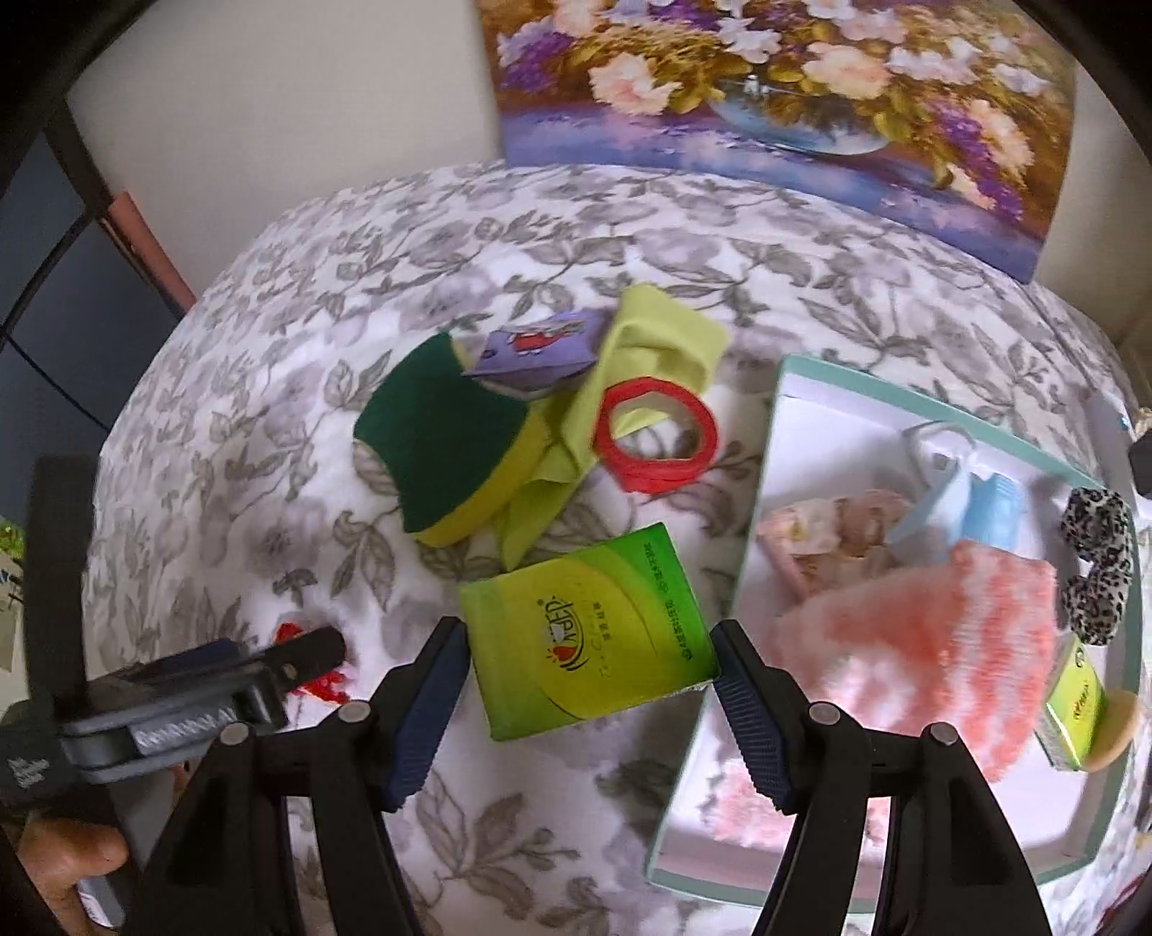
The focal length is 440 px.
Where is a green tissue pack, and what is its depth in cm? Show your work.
Pixel: (594, 631)
Edge pixels: (559, 557), (609, 713)
Span in the image = √((609 − 559)² + (713 − 557)²) = 164 px
True span ≈ 4.3 cm
Depth = focal length × true span / span in the image = 440 × 4.3 / 164 = 11.5 cm
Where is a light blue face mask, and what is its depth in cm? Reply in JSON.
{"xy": [926, 534], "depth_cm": 12.1}
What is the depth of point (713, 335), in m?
0.217
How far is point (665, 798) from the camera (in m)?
0.149
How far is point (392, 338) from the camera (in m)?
0.283
